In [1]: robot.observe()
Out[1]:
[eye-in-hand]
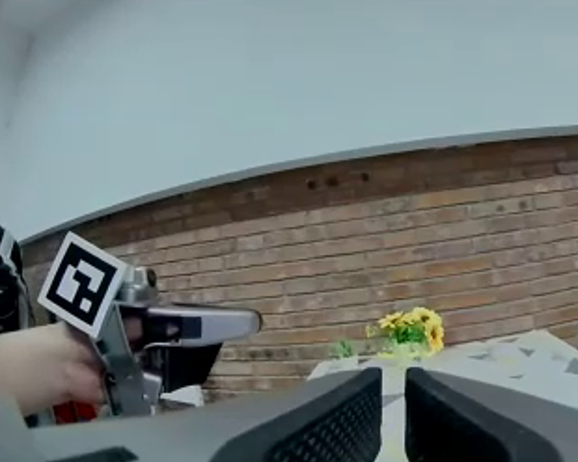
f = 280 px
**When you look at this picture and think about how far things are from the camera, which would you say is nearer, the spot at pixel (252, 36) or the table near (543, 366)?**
The table near (543, 366).

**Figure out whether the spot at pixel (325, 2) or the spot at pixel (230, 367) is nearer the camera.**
The spot at pixel (325, 2).

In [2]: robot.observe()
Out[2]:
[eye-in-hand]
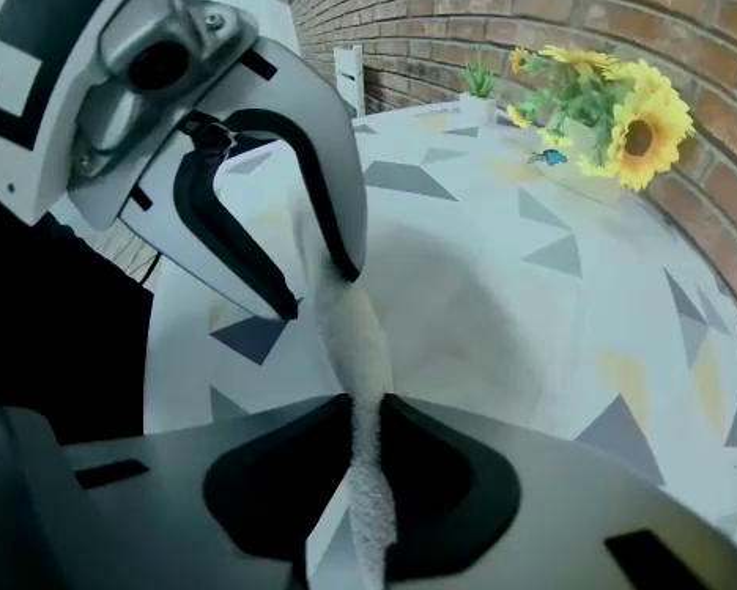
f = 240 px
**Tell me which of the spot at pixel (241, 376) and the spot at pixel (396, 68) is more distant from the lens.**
The spot at pixel (396, 68).

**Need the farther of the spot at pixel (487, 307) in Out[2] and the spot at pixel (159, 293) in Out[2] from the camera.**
The spot at pixel (159, 293) in Out[2].

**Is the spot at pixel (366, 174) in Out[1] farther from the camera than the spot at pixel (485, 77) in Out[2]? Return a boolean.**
True

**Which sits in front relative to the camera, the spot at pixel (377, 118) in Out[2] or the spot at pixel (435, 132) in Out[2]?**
The spot at pixel (435, 132) in Out[2].

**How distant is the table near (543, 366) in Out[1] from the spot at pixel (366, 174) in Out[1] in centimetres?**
79.6 centimeters.

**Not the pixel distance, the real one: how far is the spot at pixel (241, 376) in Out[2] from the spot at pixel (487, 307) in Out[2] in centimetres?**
18.0 centimeters.

